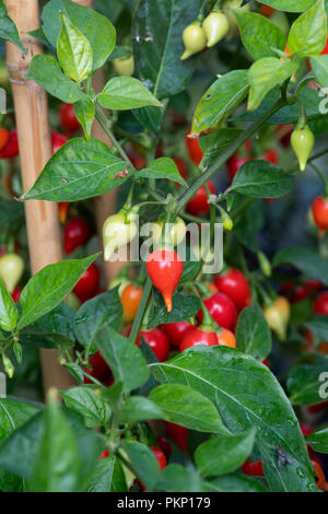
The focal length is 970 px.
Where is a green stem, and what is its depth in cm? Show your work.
Pixel: (226, 155)
Endpoints: (174, 213), (291, 98)
Size in the image = √((291 − 174)² + (213 − 98)²) = 164 px
Actual size ≈ 6.5 cm
Depth = focal length × actual size / size in the image = 970 × 6.5 / 164 = 38.4 cm
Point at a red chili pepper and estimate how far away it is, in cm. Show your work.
Pixel: (165, 272)
Endpoints: (162, 249), (168, 312)
Size in the image = √((168 − 162)² + (312 − 249)²) = 63 px
Actual size ≈ 2.4 cm
Depth = focal length × actual size / size in the image = 970 × 2.4 / 63 = 37.0 cm
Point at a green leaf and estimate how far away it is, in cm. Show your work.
Pixel: (246, 406)
Endpoints: (189, 349), (314, 489)
Size in the image = √((314 − 189)² + (489 − 349)²) = 188 px
Actual size ≈ 7.2 cm
Depth = focal length × actual size / size in the image = 970 × 7.2 / 188 = 37.1 cm
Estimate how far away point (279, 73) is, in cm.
33.8
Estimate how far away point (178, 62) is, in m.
0.448
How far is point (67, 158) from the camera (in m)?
0.372
